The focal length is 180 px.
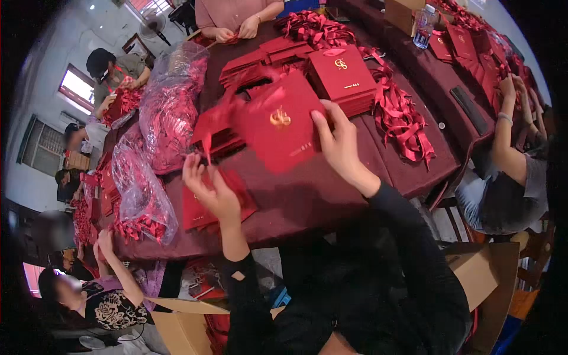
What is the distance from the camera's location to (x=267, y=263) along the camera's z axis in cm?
110.1

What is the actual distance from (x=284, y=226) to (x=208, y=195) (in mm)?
228

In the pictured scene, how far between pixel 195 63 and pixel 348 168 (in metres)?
0.719

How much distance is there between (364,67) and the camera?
381mm

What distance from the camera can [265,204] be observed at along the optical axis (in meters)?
0.446

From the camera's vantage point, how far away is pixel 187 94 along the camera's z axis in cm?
52.7

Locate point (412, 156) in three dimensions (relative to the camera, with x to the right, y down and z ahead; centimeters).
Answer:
(32.0, -5.4, 36.8)

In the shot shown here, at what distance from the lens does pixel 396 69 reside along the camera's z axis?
444mm

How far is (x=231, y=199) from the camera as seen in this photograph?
0.285 m

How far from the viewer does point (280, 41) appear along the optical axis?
1.880 feet

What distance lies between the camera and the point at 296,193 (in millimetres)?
438

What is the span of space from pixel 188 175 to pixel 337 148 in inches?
9.56

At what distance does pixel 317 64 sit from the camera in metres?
0.380

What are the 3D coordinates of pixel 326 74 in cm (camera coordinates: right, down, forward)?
(10.4, -25.0, 38.0)

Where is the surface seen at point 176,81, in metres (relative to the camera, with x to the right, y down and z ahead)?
(-0.392, -0.354, 0.510)
